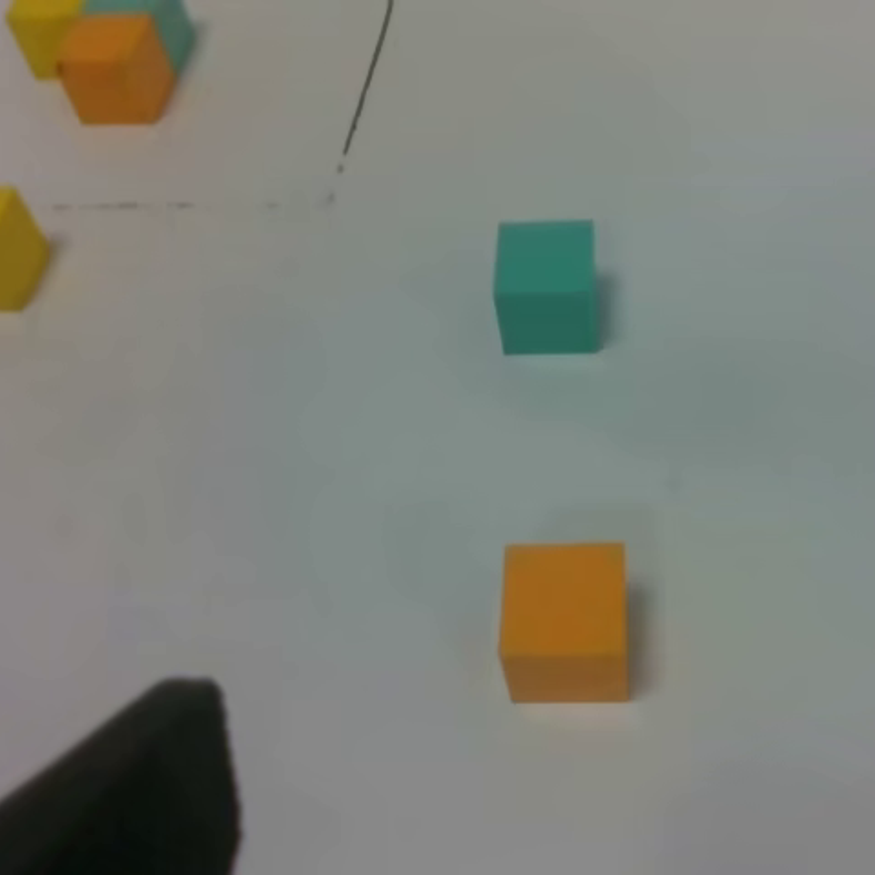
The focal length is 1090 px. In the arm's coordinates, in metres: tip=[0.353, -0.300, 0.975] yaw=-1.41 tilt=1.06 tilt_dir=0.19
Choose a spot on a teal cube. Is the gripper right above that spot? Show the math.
Teal cube: at (547, 287)
Spot straight below the gripper: below the picture
Error right in the picture ≈ -0.022 m
Error up in the picture ≈ 0.273 m
Picture right, in the arm's axes = (cos(yaw), sin(yaw)) = (cos(-1.41), sin(-1.41)) = (0.160, -0.987)
Picture up, in the arm's axes = (-sin(yaw), cos(yaw)) = (0.987, 0.160)
Move = error right × picture right + error up × picture up = -0.022 × (0.160, -0.987) + 0.273 × (0.987, 0.160) = (0.266, 0.065) m
Target = tip + move = (0.353, -0.300) + (0.266, 0.065) = (0.619, -0.235) m
Length of the move = √(0.266² + 0.065²) = 0.274 m
Lined up (within 0.02 m)? 0.274 ≥ 0.02, so no
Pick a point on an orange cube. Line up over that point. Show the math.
Orange cube: at (566, 620)
Spot straight below the gripper: below the picture
Error right in the picture ≈ -0.015 m
Error up in the picture ≈ 0.122 m
Picture right, in the arm's axes = (cos(yaw), sin(yaw)) = (cos(-1.41), sin(-1.41)) = (0.160, -0.987)
Picture up, in the arm's axes = (-sin(yaw), cos(yaw)) = (0.987, 0.160)
Move = error right × picture right + error up × picture up = -0.015 × (0.160, -0.987) + 0.122 × (0.987, 0.160) = (0.118, 0.034) m
Target = tip + move = (0.353, -0.300) + (0.118, 0.034) = (0.471, -0.266) m
Length of the move = √(0.118² + 0.034²) = 0.123 m
Already lined up (within 0.02 m)? 0.123 ≥ 0.02, so no
